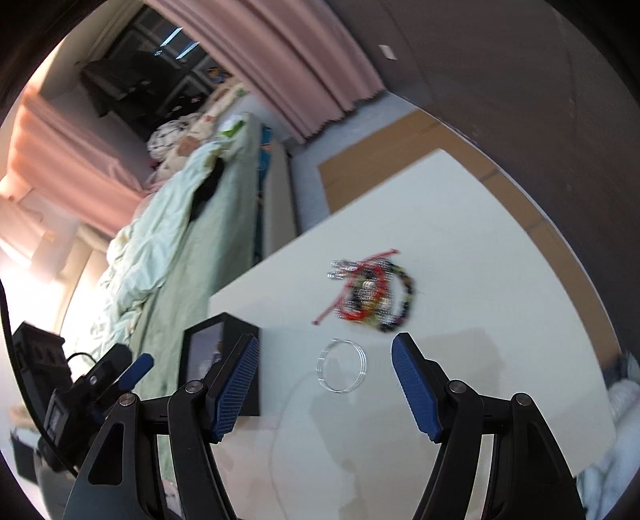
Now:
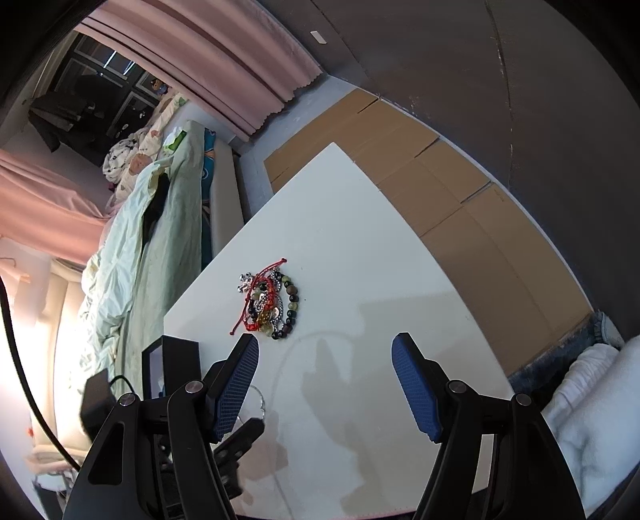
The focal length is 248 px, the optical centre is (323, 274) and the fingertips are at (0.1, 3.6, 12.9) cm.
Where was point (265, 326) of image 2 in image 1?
[371, 316]
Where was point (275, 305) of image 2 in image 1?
[385, 295]
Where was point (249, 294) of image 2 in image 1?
[350, 280]
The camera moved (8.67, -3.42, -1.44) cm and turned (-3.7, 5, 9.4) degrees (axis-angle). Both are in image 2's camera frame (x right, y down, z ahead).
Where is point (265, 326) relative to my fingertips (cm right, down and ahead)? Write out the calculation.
Same point in image 1: (371, 316)
Lens distortion: small
Without the rotation = (371, 316) rotated by (3.7, -5, -9.4) degrees = (353, 293)
Parallax in x = 353 - 265 = 88 px
Pixels from centre = 353 - 323 = 30 px
Depth = (focal length * move right - pixels from centre * move ahead) / parallax = (248 * 8.67 - 30 * (-1.44)) / 88 = (2150.16 - (-43.2)) / 88 = 2193.36 / 88 = 24.9 cm
Right of the camera ≈ -6.1 cm
Down from the camera ≈ 5.3 cm
From the fingertips = (right, down, depth) - fingertips = (-6.1, 5.3, 24.9) - (0.1, 3.6, 12.9) = (-6.2, 1.7, 12.0) cm
If I closed now, would that point be between the fingertips? no
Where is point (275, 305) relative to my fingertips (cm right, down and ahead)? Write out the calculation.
Same point in image 1: (385, 295)
Lens distortion: small
Without the rotation = (385, 295) rotated by (3.7, -5, -9.4) degrees = (364, 270)
Parallax in x = 364 - 275 = 89 px
Pixels from centre = 364 - 323 = 41 px
Depth = (focal length * move right - pixels from centre * move ahead) / parallax = (248 * 8.67 - 41 * (-1.44)) / 89 = (2150.16 - (-59.04)) / 89 = 2209.2 / 89 = 24.8 cm
Right of the camera = (x - centre x) * depth / focal length = (275 - 323) * 24.8 / 248 = -4.8 cm
Down from the camera = (y - centre y) * depth / focal length = (305 - 274) * 24.8 / 248 = 3.1 cm
From the fingertips = (right, down, depth) - fingertips = (-4.8, 3.1, 24.8) - (0.1, 3.6, 12.9) = (-4.9, -0.5, 11.9) cm
If I closed now, would that point be between the fingertips? no
